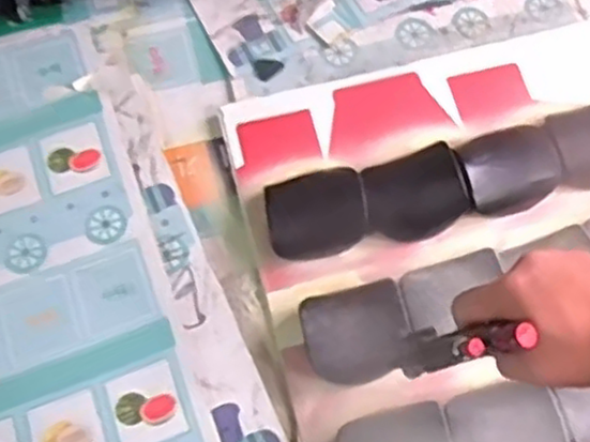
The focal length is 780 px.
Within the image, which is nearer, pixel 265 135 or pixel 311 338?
pixel 311 338

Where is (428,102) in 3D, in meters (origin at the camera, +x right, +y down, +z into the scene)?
(0.140, -0.124, 0.808)

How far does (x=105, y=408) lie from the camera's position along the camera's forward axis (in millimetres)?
693

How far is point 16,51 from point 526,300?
64.2 centimetres

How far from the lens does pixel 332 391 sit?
70.0 centimetres

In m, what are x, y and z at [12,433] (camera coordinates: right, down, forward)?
(-0.247, 0.186, 0.688)

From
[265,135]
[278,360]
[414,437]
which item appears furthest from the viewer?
[265,135]

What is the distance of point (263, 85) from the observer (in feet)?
2.718

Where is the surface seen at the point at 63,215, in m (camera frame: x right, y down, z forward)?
(-0.227, -0.005, 0.770)

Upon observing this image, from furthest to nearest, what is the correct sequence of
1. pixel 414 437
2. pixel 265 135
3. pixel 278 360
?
1. pixel 265 135
2. pixel 278 360
3. pixel 414 437

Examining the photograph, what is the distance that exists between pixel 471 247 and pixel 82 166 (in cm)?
39.4

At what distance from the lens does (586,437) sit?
0.640 m

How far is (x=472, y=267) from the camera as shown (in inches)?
27.71

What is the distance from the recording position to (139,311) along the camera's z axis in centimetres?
72.3

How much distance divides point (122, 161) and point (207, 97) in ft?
0.372

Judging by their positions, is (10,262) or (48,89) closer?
(10,262)

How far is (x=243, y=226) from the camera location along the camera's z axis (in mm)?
765

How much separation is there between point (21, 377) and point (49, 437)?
0.208ft

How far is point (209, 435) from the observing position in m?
0.676

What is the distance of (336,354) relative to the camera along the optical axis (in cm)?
66.5

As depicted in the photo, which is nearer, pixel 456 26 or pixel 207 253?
pixel 207 253

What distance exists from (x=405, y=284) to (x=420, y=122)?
189 millimetres

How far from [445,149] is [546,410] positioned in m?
0.257
